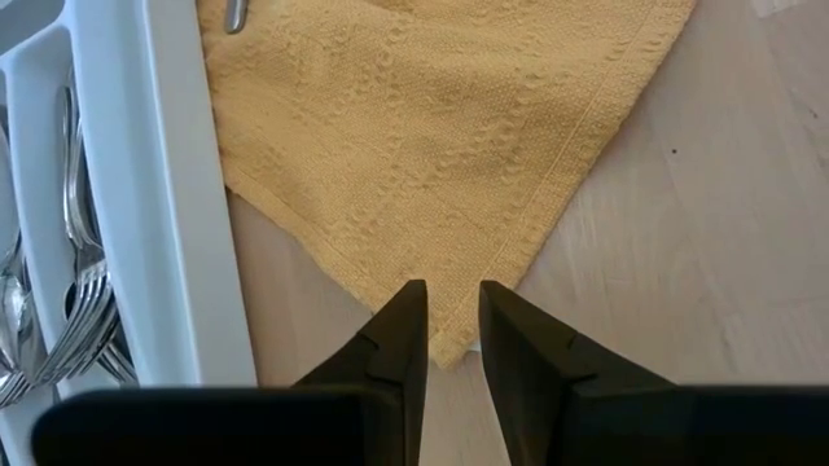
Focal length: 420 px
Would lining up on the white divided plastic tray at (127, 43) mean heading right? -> no
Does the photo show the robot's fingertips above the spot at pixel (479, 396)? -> Yes.
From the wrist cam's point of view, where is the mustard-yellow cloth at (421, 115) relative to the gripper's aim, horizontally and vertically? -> The move is 0.7 cm to the left and 3.7 cm up.
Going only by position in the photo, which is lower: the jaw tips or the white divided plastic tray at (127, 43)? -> The jaw tips are lower in the photo.
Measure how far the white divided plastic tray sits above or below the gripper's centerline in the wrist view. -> Should be 7.4 cm up.
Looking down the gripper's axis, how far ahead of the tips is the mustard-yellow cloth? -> I'd say 11.1 cm.
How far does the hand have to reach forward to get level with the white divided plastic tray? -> Roughly 19.7 cm ahead of the tips.
